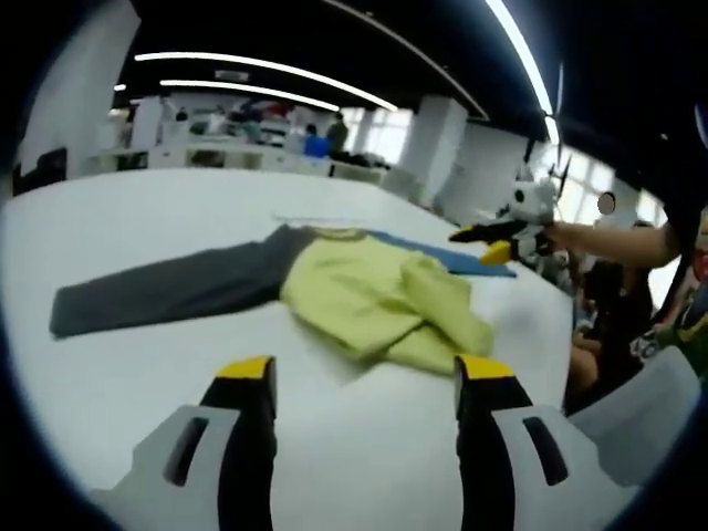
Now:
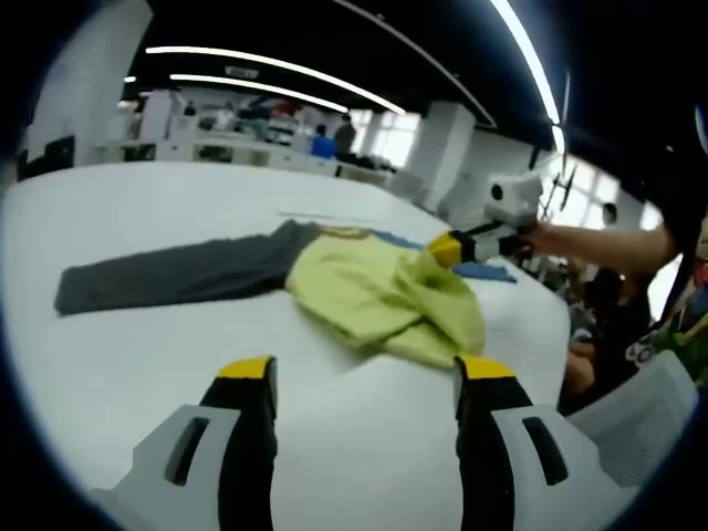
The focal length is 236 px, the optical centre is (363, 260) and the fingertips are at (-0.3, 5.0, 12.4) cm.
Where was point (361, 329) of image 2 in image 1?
[361, 339]
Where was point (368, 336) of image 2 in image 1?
[369, 347]
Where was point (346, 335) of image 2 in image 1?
[346, 347]
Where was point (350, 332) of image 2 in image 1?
[349, 343]
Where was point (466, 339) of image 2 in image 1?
[469, 342]
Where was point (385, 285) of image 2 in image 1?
[384, 289]
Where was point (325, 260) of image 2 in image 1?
[322, 265]
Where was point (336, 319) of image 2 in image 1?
[335, 329]
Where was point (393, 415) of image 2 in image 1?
[396, 425]
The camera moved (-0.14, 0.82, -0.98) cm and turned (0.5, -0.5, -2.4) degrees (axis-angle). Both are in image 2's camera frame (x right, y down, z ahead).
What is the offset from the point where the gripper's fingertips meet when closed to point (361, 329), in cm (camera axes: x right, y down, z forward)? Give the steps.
Match in image 1: (361, 339)
Lens distortion: too large to triangulate
Depth by eye ≈ 20.6 cm
Right of the camera ≈ -0.2 cm
Down from the camera ≈ 6.3 cm
From the fingertips = (right, down, depth) − fingertips = (-0.2, 6.3, 20.6) − (-0.3, 5.0, 12.4) = (0.1, 1.3, 8.2) cm
Between the fingers? no
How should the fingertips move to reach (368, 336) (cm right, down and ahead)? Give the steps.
Match in image 1: (369, 347)
Lens distortion: small
Without the rotation = (369, 347) rotated by (-0.5, 0.5, 2.4) degrees = (367, 350)
Shift in y = 350 − 336 = 14 px
Pixels from centre = 350 − 260 = 90 px
Depth = (focal length × move down − pixels from centre × move ahead) / shift = (236 × 0.82 − 90 × (-0.98)) / 14 = (193.52 − (-88.2)) / 14 = 281.72 / 14 = 20.1 cm
Right of the camera ≈ 0.5 cm
Down from the camera ≈ 6.8 cm
From the fingertips = (right, down, depth) − fingertips = (0.5, 6.8, 20.1) − (-0.3, 5.0, 12.4) = (0.8, 1.8, 7.7) cm
Between the fingers? no
